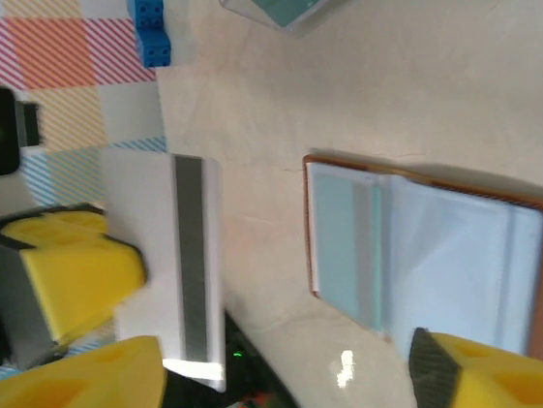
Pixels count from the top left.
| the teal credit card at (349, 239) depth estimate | 21.8 cm |
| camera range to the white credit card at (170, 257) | 13.7 cm |
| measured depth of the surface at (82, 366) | 7.3 cm |
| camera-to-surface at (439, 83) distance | 15.7 cm |
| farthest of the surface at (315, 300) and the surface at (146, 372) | The surface at (315, 300) |
